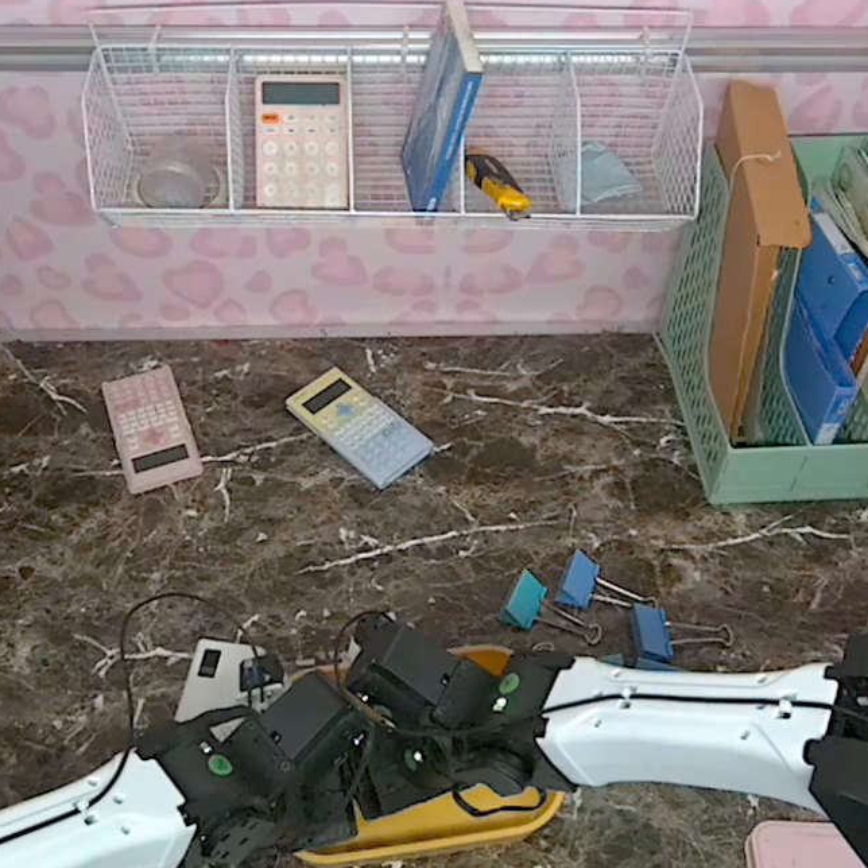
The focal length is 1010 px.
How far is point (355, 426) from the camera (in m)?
1.125
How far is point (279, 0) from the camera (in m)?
0.961
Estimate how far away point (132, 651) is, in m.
0.971
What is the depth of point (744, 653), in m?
0.962
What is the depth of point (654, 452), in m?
1.113
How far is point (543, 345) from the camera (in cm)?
121.4
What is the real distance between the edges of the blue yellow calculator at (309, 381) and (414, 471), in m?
0.169
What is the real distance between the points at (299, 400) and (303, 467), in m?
0.087
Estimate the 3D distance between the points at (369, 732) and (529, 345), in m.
0.634
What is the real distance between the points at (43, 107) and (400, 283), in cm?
44.3
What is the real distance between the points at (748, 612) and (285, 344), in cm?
60.9
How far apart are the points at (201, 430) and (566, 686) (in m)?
0.628
